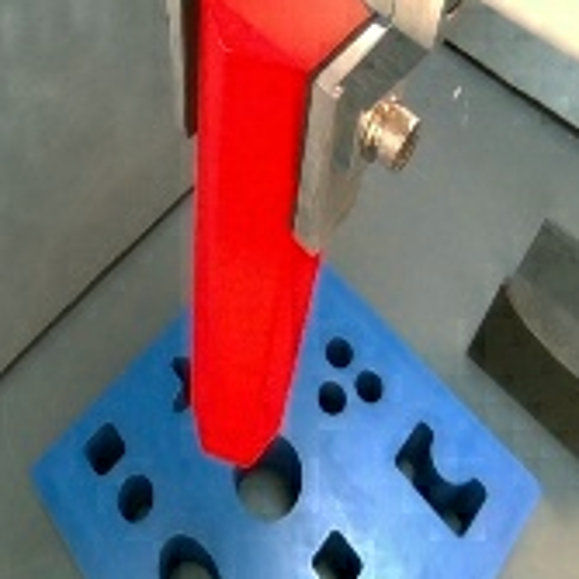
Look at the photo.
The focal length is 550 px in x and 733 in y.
How much farther away does pixel (136, 223) sit than pixel (36, 171)?
a. 12.7 centimetres
b. 1.5 centimetres
c. 6.2 centimetres
d. 3.0 centimetres
Answer: c
How much farther away does pixel (29, 459) sit than pixel (213, 383)?
a. 10.3 centimetres
b. 18.2 centimetres
Answer: b
How much farther away does pixel (528, 338) sit than the blue block at (91, 514)?
a. 7.1 centimetres
b. 13.9 centimetres
Answer: a
How much farther away does pixel (154, 452) sit than pixel (334, 123)?
a. 22.2 centimetres
b. 10.7 centimetres
c. 46.2 centimetres
Answer: a
Checking: how far is pixel (136, 223) from the blue block at (91, 514)?
a. 20.6 centimetres
b. 6.3 centimetres
c. 11.4 centimetres
Answer: a
